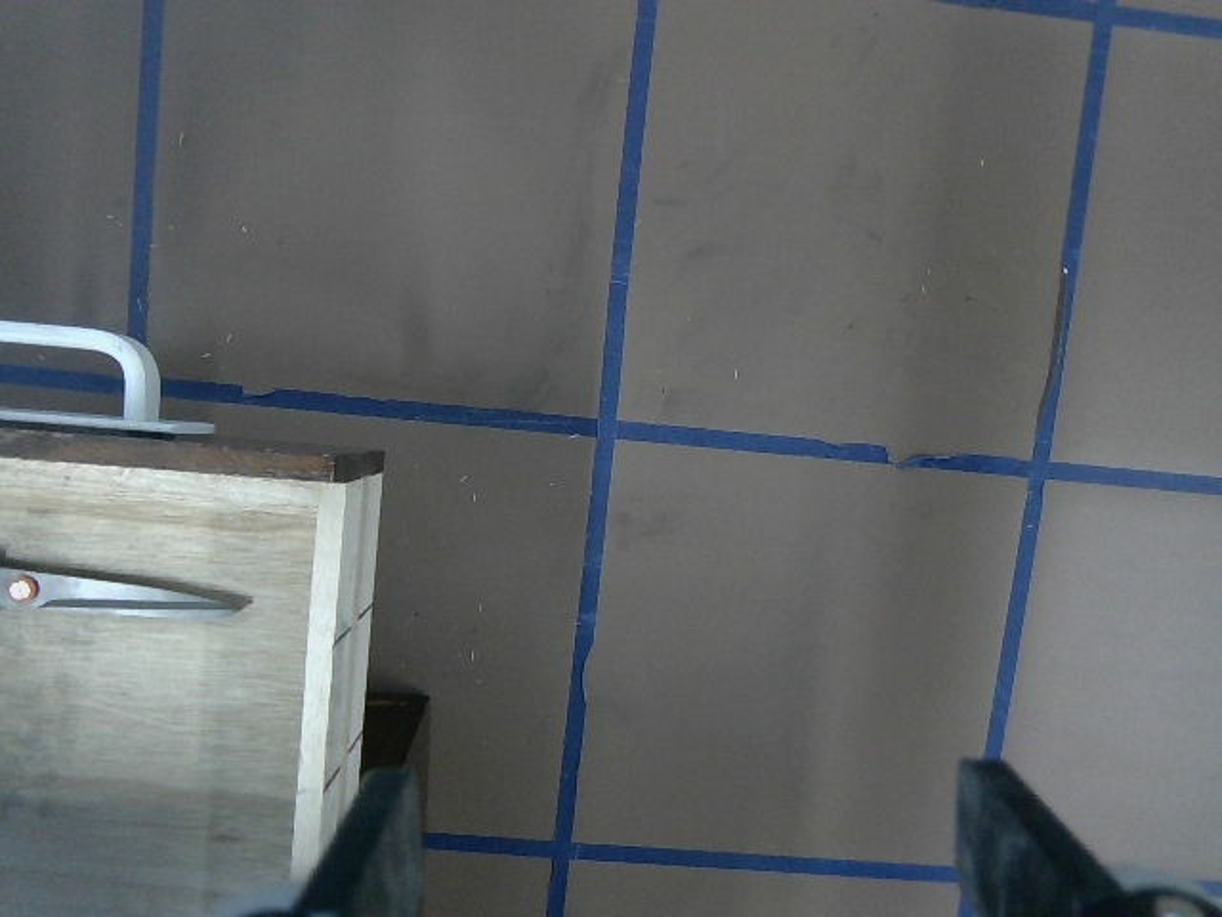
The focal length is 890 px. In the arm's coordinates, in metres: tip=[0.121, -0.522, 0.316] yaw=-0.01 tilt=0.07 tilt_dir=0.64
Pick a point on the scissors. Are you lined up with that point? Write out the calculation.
Scissors: at (31, 587)
Spot straight below the gripper: (610, 534)
Gap right in the image ~ -0.229 m
Gap up in the image ~ 0.003 m
Image right, in the arm's axes = (cos(yaw), sin(yaw)) = (cos(-0.01), sin(-0.01)) = (1.000, -0.010)
Image up, in the arm's axes = (-sin(yaw), cos(yaw)) = (0.010, 1.000)
Move = gap right * image right + gap up * image up = -0.229 * (1.000, -0.010) + 0.003 * (0.010, 1.000) = (-0.229, 0.005) m
New position = tip + move = (0.121, -0.522) + (-0.229, 0.005) = (-0.108, -0.517) m
Distance to move = sqrt((-0.229)**2 + 0.005**2) = 0.229 m
Lined up (within 0.02 m)? 0.229 >= 0.02, so no
